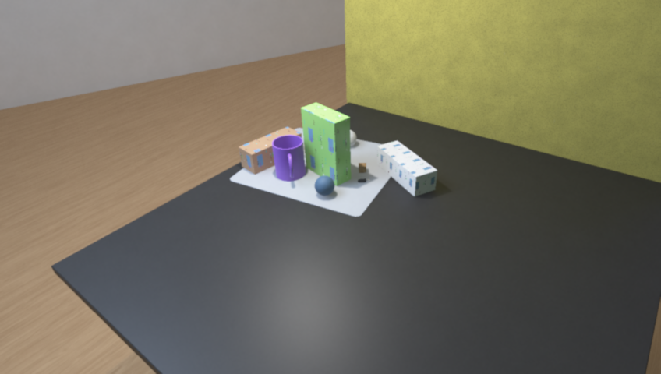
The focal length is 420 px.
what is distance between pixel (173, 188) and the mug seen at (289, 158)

161.5 cm

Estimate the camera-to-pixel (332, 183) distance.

116.4 cm

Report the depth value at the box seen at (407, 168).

116.7 cm

